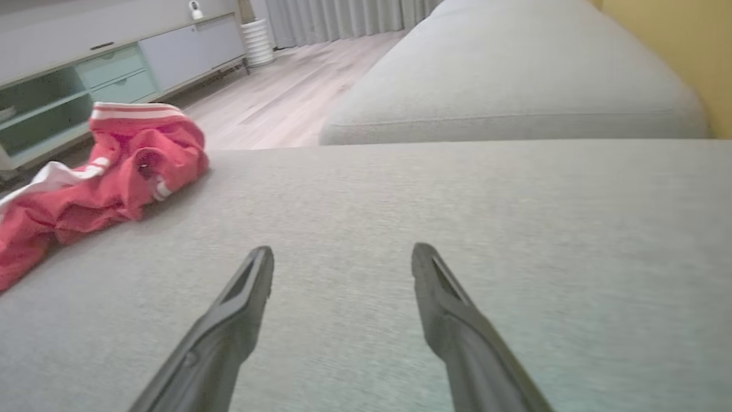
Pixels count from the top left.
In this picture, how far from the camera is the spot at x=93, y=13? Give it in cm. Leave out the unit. 210.8
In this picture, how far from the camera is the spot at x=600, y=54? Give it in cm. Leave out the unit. 57.5
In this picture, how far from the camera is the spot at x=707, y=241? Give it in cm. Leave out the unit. 18.6
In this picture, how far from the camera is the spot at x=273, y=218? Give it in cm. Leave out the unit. 27.9
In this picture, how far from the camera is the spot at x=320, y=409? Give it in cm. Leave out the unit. 14.5
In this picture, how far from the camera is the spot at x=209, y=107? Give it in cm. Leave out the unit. 228.7
